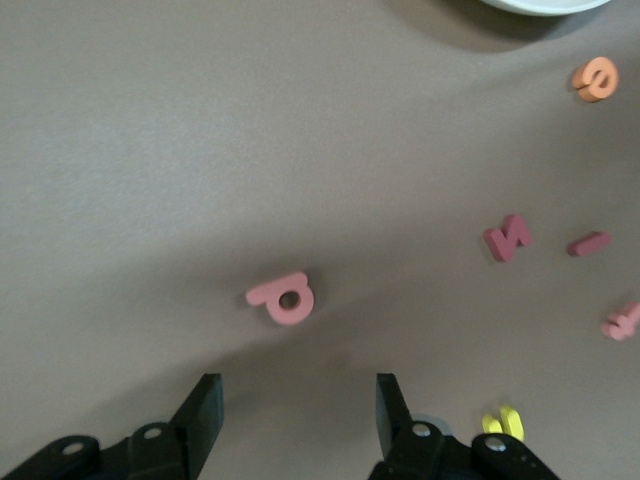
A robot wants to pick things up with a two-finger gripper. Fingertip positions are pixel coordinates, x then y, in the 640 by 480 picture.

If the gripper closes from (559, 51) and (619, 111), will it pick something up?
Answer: Yes

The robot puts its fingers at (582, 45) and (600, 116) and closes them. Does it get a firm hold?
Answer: Yes

